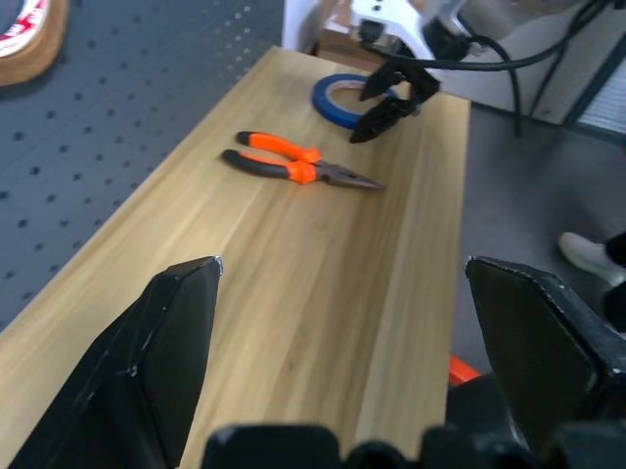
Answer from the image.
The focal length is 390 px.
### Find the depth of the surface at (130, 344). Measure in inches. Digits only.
2.5

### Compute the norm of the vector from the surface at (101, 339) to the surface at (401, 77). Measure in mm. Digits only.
401

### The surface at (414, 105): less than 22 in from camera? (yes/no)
yes

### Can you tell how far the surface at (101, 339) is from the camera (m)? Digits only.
0.065

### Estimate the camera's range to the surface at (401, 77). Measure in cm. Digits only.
39.7

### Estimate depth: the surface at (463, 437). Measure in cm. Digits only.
5.1

